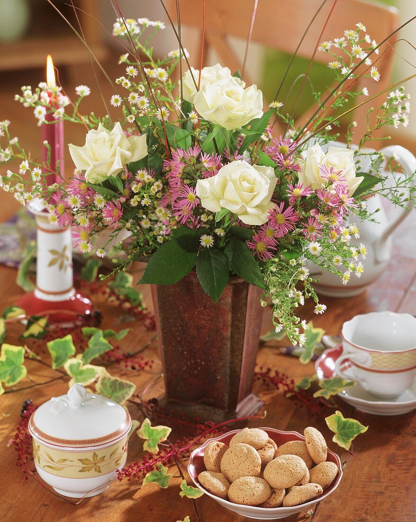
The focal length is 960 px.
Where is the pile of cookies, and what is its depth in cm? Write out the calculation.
Position in the image: (268, 469)
Endpoints: (198, 475), (337, 468)
Apparent span = sqrt((337 - 198)**2 + (475 - 468)**2) = 139 px
Physical span ~ 13.8 cm
Distance = focal length * physical span / apparent span = 960 * 13.8 / 139 = 95.3 cm
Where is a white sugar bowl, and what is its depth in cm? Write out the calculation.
Position in the image: (79, 442)
Endpoints: (72, 496), (82, 385)
Apparent span = sqrt((82 - 72)**2 + (496 - 385)**2) = 111 px
Physical span ~ 11.3 cm
Distance = focal length * physical span / apparent span = 960 * 11.3 / 111 = 97.7 cm
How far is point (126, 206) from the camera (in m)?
1.019
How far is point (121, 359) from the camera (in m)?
1.228
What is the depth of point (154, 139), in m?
1.027
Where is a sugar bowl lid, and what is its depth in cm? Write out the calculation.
Position in the image: (79, 419)
Endpoints: (29, 423), (131, 418)
Apparent span = sqrt((131 - 29)**2 + (423 - 418)**2) = 102 px
Physical span ~ 10.3 cm
Distance = focal length * physical span / apparent span = 960 * 10.3 / 102 = 96.9 cm
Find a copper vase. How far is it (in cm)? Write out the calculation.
Position in the image: (209, 347)
Endpoints: (193, 272), (218, 421)
Apparent span = sqrt((218 - 193)**2 + (421 - 272)**2) = 151 px
Physical span ~ 17.2 cm
Distance = focal length * physical span / apparent span = 960 * 17.2 / 151 = 109.4 cm
